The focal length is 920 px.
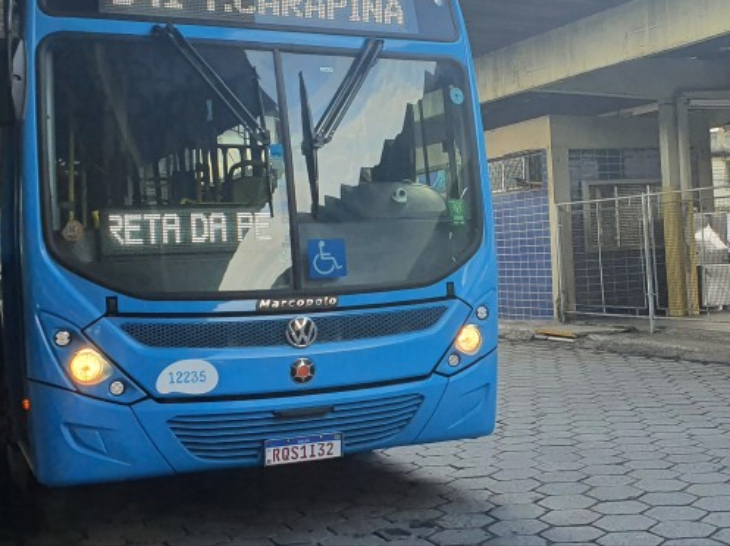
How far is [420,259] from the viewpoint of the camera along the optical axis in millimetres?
5094

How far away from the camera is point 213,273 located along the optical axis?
4.60 metres

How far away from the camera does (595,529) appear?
467 cm

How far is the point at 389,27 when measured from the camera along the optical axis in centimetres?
525

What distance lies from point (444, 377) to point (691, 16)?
22.6ft

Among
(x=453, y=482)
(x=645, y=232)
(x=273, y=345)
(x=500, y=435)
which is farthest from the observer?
(x=645, y=232)

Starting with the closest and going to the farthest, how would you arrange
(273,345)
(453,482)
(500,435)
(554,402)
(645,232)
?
(273,345) → (453,482) → (500,435) → (554,402) → (645,232)

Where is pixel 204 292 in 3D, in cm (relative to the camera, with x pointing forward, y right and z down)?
(455, -79, 10)

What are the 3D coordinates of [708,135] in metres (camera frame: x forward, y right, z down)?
(15.26, 5.71, -2.28)

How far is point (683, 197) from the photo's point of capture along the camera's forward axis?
1259 centimetres

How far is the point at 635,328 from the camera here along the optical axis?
12882 mm

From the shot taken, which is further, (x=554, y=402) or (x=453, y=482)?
(x=554, y=402)

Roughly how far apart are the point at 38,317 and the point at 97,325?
0.29 metres

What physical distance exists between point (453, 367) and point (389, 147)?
127cm

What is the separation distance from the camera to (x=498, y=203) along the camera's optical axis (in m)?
15.5

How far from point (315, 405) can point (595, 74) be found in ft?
29.7

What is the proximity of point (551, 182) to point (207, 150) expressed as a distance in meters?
10.3

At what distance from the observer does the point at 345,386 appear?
4808 millimetres

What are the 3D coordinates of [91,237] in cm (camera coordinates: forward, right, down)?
(450, -133, -18)

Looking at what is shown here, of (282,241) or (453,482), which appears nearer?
(282,241)

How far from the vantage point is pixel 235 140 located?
15.5 ft

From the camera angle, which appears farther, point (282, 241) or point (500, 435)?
point (500, 435)

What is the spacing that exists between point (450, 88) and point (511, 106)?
1061 cm
